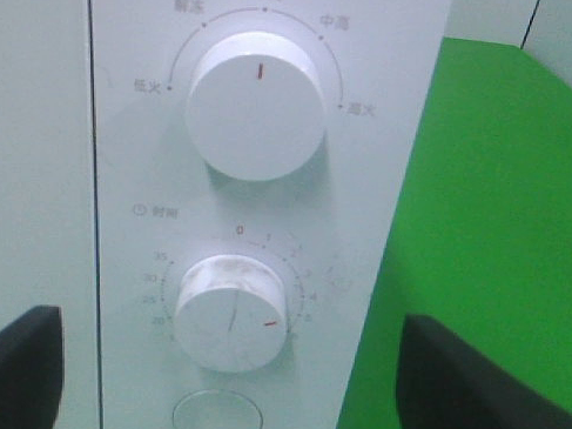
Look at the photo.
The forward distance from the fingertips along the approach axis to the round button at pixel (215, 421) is 0.08 metres.
